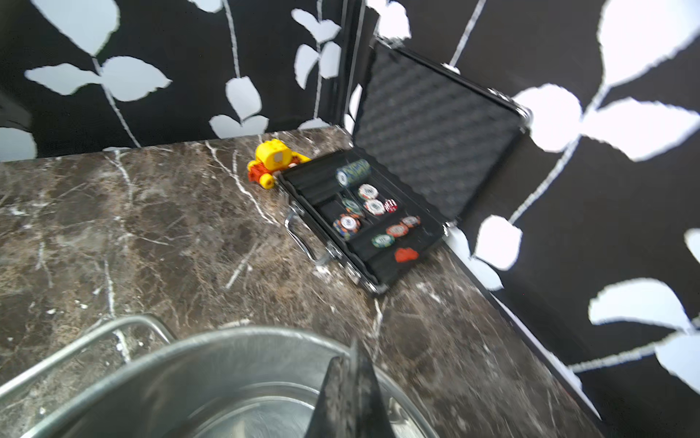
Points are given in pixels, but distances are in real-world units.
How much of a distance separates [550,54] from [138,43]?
0.658 m

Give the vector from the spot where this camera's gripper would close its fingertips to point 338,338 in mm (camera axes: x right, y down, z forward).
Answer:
(-11, 95, 243)

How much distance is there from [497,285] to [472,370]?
0.544 ft

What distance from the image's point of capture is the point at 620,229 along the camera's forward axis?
11.47 inches

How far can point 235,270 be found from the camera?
0.375 meters

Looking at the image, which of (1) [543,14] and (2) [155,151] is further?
(2) [155,151]

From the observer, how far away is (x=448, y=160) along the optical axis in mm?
427

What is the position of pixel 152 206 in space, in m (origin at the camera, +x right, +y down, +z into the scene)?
(-0.334, -0.029, 0.421)

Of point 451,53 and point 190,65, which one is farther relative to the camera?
point 190,65

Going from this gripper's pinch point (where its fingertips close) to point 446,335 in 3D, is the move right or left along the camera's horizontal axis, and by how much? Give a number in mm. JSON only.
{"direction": "right", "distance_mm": 150}

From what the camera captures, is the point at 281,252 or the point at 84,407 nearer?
the point at 84,407

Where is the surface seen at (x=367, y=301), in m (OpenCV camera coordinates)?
(0.032, 0.110, 0.380)

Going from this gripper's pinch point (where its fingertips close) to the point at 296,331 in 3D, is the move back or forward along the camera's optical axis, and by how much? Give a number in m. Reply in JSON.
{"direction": "forward", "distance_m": 0.077}

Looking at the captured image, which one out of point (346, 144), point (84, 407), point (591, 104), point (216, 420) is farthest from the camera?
point (346, 144)

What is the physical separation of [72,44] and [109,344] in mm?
465

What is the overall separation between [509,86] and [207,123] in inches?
24.25

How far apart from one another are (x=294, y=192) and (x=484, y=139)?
32.3 cm

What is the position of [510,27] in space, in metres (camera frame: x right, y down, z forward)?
(0.223, -0.251, 0.334)

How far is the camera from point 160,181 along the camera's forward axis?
45.8 centimetres

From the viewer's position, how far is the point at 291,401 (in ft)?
0.934

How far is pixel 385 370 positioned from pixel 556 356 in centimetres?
28.6

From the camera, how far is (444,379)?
33.0 centimetres

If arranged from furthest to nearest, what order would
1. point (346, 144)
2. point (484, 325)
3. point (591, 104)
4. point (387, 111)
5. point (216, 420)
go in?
point (346, 144) > point (387, 111) > point (484, 325) > point (591, 104) > point (216, 420)

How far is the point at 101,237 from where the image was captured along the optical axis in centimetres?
36.9

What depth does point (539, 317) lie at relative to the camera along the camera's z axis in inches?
15.49

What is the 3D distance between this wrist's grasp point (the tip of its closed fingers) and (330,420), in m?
0.032

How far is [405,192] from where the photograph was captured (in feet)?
1.636
